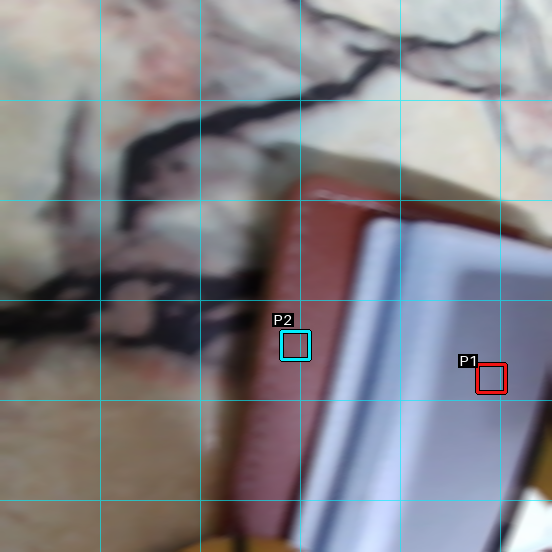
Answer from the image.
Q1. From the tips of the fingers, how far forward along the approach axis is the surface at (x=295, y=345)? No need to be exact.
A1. 1 cm

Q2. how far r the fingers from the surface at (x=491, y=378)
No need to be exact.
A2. 6 cm

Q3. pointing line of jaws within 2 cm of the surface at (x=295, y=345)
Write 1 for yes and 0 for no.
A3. 0

